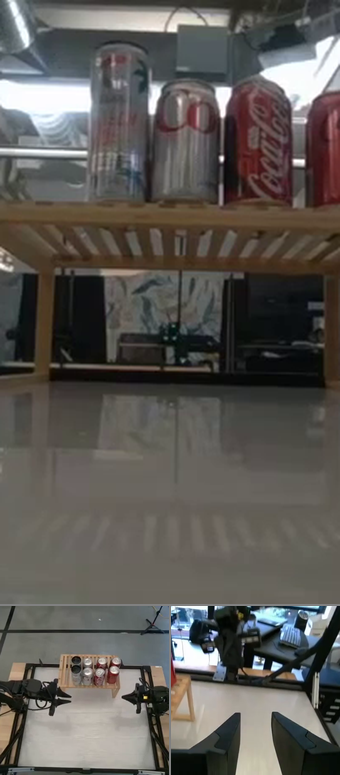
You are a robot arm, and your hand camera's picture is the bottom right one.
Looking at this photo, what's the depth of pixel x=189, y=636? 302.9 cm.
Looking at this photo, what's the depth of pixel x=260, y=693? 69.0 cm.
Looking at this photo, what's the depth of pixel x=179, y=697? 34.0 cm.
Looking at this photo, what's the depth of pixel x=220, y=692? 64.5 cm.
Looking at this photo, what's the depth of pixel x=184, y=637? 303.0 cm.
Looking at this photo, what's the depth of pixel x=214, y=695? 62.2 cm.
